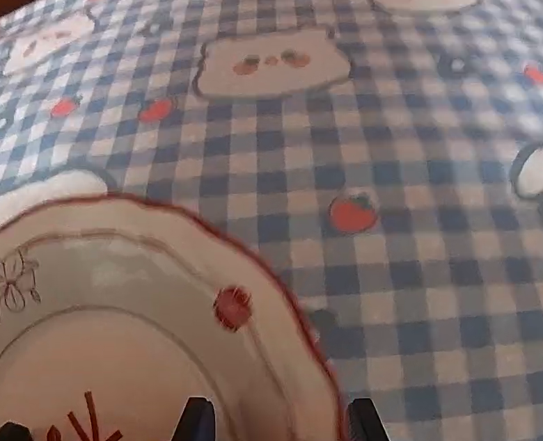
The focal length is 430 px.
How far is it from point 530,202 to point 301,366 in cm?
17.1

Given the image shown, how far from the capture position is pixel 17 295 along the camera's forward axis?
13.6cm

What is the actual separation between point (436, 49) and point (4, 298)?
0.966 feet

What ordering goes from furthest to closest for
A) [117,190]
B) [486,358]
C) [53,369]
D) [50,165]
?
[50,165] → [117,190] → [486,358] → [53,369]

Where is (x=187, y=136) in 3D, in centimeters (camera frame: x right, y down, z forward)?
(-4.8, -5.0, 24.4)

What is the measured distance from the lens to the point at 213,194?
0.22 meters

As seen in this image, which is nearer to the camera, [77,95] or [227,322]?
[227,322]

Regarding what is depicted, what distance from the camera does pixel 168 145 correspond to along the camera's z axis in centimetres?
24.3

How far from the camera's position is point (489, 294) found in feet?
0.58

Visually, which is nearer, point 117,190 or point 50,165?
point 117,190

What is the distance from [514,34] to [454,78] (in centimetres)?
10.1

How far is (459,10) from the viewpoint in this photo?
303 mm

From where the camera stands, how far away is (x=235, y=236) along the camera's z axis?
0.20 meters

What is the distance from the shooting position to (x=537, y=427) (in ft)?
0.47

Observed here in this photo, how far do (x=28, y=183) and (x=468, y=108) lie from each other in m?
0.28

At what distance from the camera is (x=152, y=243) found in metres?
0.13

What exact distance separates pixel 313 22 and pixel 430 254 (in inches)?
7.95

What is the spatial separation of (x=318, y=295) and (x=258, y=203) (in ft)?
0.19

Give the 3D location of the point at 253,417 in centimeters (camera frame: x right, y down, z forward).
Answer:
(-0.5, 5.2, 10.5)

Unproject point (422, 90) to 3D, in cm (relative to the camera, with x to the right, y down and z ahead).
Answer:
(9.2, -8.5, 25.0)

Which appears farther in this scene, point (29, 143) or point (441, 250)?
point (29, 143)

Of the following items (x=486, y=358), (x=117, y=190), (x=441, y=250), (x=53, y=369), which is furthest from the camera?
(x=117, y=190)

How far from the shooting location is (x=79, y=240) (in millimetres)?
135
